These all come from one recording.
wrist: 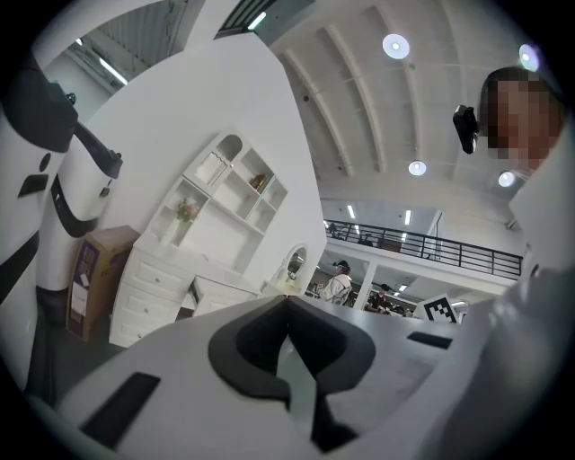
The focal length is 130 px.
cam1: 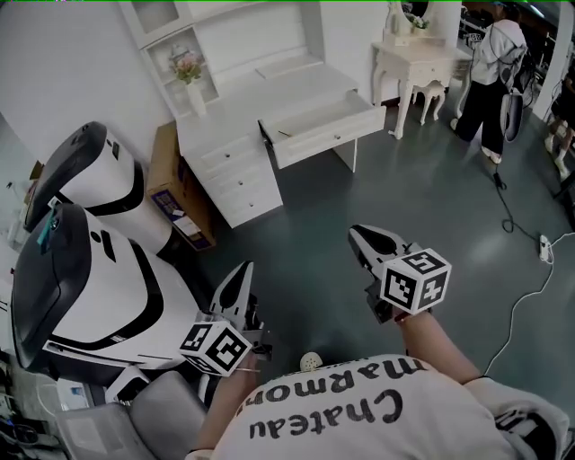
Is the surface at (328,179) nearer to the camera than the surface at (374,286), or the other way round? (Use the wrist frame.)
the surface at (374,286)

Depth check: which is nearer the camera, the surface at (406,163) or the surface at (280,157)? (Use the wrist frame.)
the surface at (280,157)

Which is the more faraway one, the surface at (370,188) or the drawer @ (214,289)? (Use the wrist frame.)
the surface at (370,188)

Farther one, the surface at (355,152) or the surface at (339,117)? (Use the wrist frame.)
the surface at (355,152)

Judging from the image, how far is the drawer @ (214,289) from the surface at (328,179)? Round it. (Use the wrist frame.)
roughly 7.3 m

